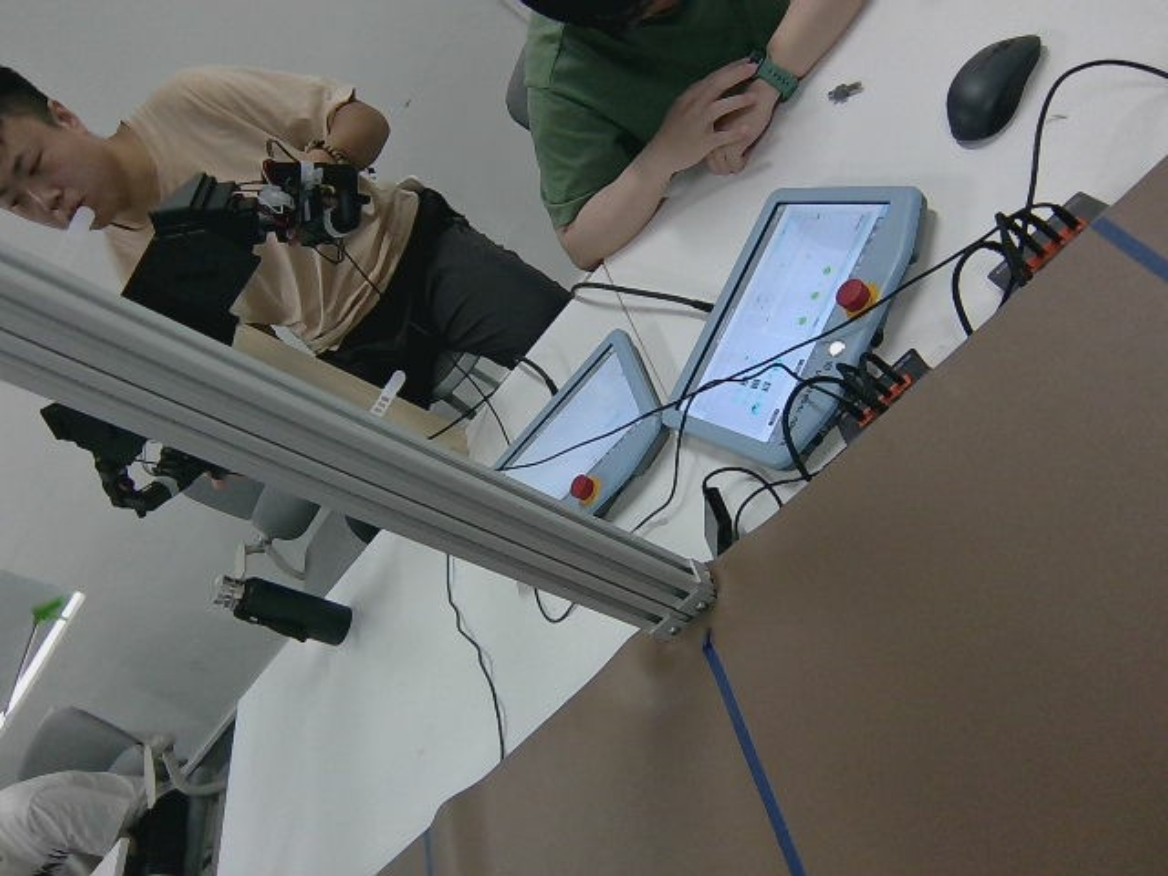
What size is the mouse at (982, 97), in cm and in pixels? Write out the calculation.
Physical size ≈ 10.3 cm
Edges: (961, 141), (1013, 37)
Apparent size = √((1013 − 961)² + (141 − 37)²) = 116 px
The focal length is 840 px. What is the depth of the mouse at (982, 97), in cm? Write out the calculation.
Depth = focal length × physical size / apparent size = 840 × 10.3 / 116 = 74.6 cm
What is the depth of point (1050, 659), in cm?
46.7
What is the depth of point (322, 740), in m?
1.362
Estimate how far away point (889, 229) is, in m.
0.795
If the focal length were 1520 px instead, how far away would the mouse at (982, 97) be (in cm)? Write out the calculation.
Depth = focal length × physical size / apparent size = 1520 × 10.3 / 116 = 135.0 cm
